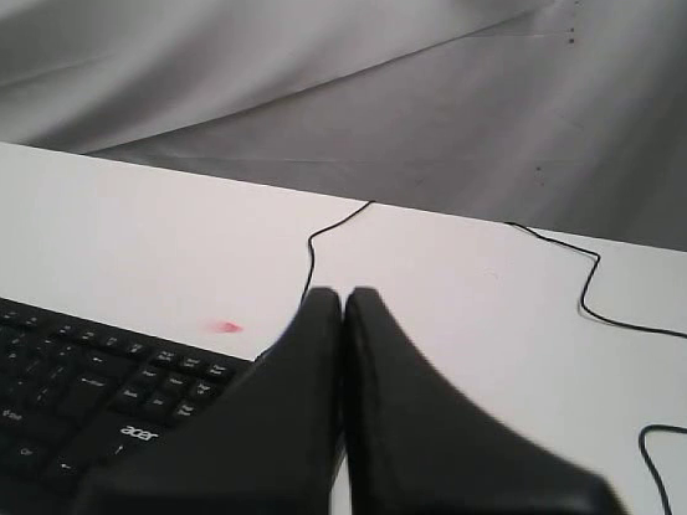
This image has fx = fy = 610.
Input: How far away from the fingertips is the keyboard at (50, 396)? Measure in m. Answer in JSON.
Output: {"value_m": 0.319}
